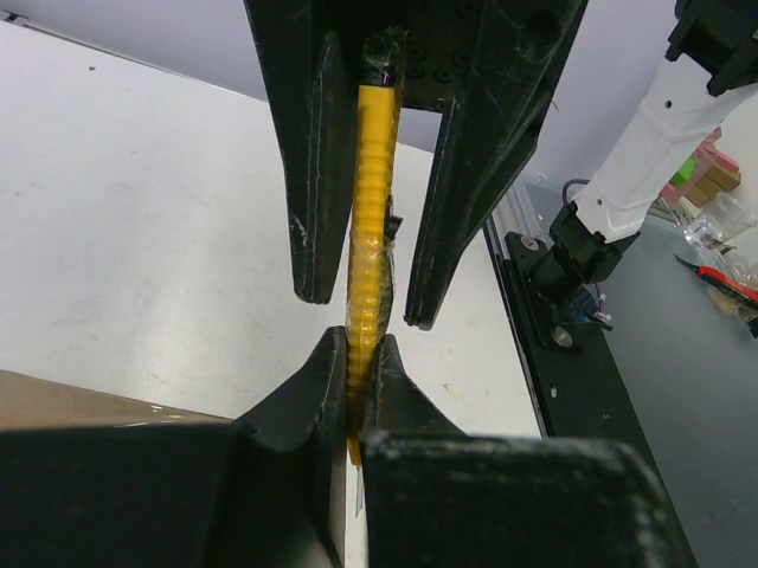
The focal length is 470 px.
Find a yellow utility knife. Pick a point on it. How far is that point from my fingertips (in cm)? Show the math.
Where the fingertips would meet: pixel (360, 343), depth ≈ 14.9 cm
Yellow utility knife: pixel (373, 201), depth ≈ 11.9 cm
Ahead = object depth - fingertip depth = 11.9 - 14.9 = -3.0 cm
Right of the fingertips ≈ 0.4 cm
Down from the fingertips ≈ -3.9 cm
Total distance = √(ahead² + right² + down²) = √((-3.0)² + 0.4² + (-3.9)²) = 4.9 cm
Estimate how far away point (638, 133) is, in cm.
45.2
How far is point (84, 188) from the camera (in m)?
0.456
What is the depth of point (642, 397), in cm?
58.6
